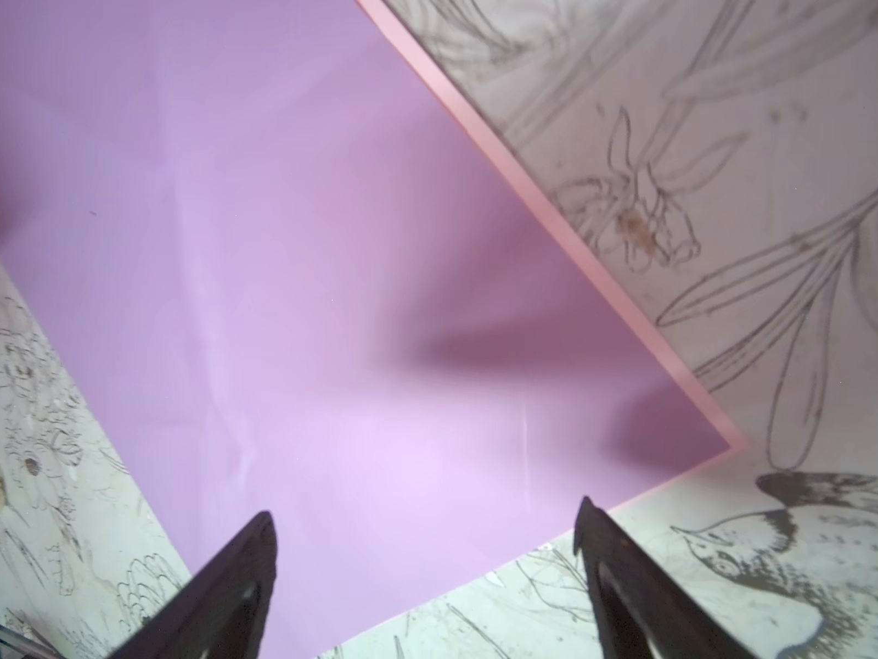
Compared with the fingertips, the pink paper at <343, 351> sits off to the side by 3.1 centimeters to the left.
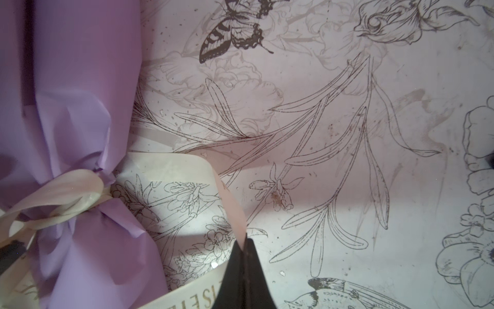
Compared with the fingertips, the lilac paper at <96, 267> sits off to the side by 9.4 centimeters to the left.
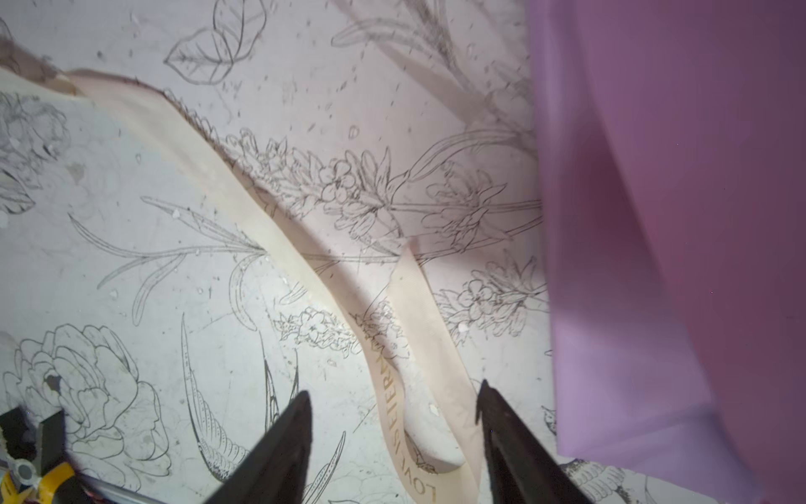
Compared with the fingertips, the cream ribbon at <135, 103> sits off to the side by 14.8 centimeters to the left.
